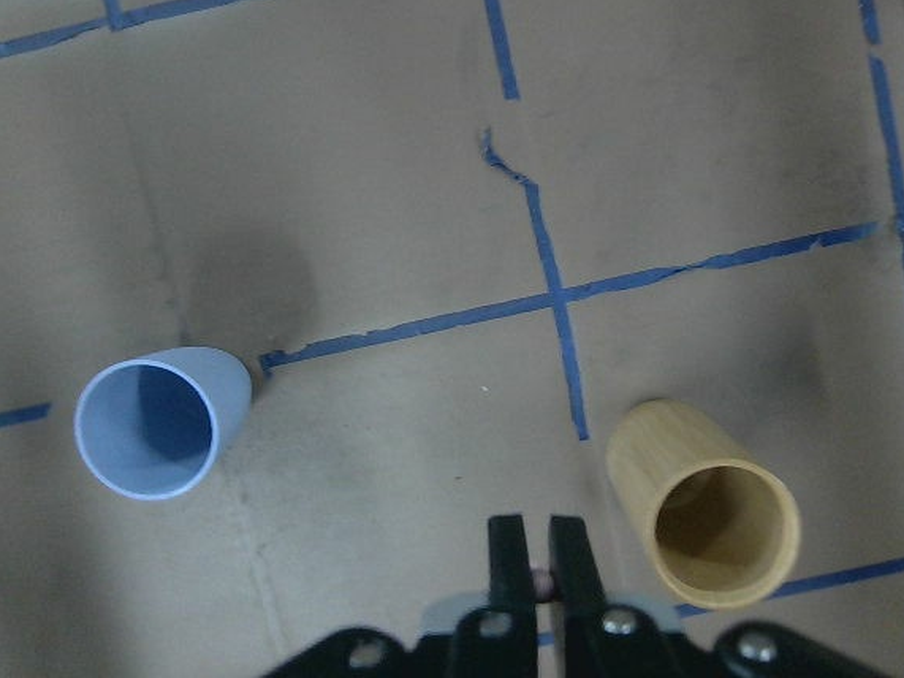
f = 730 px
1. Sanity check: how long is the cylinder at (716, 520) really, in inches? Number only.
5.4
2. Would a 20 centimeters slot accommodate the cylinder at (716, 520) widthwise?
Yes
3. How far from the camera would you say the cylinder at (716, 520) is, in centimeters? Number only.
46.2
